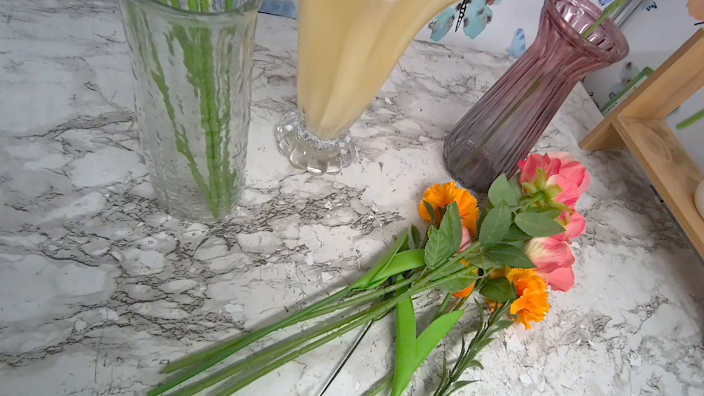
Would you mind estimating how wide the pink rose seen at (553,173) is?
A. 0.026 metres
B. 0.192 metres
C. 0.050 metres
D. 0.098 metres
C. 0.050 metres
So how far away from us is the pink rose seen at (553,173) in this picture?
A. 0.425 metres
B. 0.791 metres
A. 0.425 metres
